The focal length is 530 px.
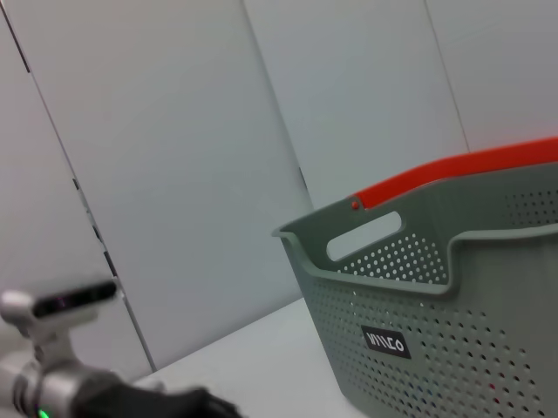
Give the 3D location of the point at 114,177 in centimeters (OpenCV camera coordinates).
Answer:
(-28.3, -5.6, 88.4)

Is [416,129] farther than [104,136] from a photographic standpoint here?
No

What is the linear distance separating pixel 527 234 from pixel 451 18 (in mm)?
402

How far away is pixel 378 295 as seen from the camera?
401 mm

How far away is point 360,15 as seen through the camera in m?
0.713

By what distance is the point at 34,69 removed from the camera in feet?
2.762

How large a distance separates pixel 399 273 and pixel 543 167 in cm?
19.9

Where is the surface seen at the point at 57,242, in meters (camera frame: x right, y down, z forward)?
(-0.364, 0.051, 0.855)

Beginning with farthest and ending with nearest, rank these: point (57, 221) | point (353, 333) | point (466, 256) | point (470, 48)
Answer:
1. point (57, 221)
2. point (470, 48)
3. point (353, 333)
4. point (466, 256)

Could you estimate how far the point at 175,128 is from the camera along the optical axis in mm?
915

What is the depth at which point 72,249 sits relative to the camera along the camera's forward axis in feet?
2.831

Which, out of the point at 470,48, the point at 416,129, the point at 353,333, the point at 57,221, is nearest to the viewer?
the point at 353,333

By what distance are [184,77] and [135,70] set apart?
8.1 centimetres

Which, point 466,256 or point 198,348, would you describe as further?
point 198,348

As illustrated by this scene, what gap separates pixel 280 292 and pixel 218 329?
13.1 cm

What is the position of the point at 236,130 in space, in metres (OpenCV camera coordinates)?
(-0.086, -0.145, 0.950)

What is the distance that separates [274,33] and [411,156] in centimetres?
34.3

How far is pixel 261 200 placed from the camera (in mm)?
967

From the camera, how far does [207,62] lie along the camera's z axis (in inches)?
36.65

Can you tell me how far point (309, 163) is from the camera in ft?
3.134

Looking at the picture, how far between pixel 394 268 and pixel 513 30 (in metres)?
0.287

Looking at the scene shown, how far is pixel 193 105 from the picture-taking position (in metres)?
0.925

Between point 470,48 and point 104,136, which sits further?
point 104,136
